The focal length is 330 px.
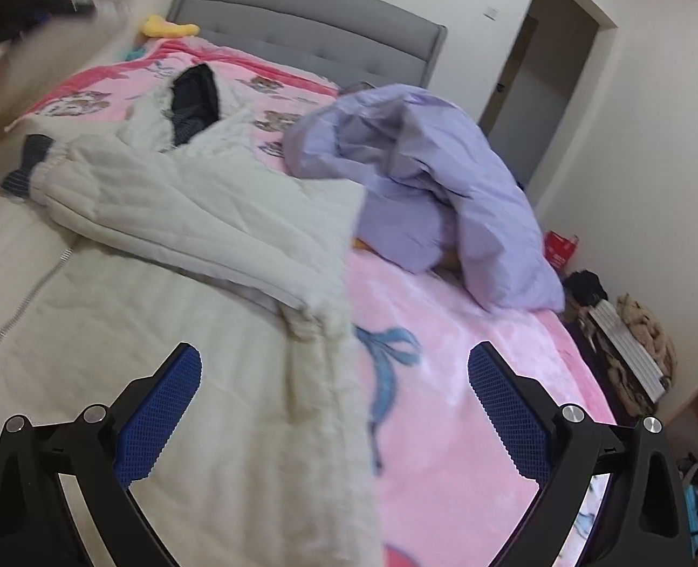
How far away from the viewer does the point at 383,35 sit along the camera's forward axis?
4.848ft

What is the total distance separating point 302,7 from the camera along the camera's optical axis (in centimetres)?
134.1

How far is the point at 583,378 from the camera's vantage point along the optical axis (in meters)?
0.406

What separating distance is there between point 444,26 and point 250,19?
3.774 ft

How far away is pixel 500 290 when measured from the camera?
1.241 ft

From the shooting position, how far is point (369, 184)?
0.438 metres

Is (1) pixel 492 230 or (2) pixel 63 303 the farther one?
(1) pixel 492 230

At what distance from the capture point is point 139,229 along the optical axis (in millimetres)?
240

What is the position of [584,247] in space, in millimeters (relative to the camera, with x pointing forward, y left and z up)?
(1946, -1705, 219)

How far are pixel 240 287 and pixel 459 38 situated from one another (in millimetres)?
2183

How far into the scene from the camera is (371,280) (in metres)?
0.395

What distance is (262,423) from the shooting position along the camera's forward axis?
20.2 cm

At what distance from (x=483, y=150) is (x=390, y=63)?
1495mm

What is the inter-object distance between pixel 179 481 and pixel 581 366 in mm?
551

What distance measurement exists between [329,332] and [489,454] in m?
0.190

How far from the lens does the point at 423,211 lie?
423 mm

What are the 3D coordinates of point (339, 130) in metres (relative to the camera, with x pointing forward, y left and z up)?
(0.542, 0.015, 0.268)

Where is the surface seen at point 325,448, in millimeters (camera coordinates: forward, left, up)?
(184, 13, -101)

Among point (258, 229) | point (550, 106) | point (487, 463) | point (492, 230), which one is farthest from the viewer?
point (550, 106)

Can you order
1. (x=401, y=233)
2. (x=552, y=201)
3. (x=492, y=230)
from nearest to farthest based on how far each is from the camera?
(x=492, y=230)
(x=401, y=233)
(x=552, y=201)

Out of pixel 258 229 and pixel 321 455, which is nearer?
pixel 321 455

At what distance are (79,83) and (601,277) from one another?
9.124ft

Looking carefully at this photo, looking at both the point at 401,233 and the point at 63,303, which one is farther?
the point at 401,233
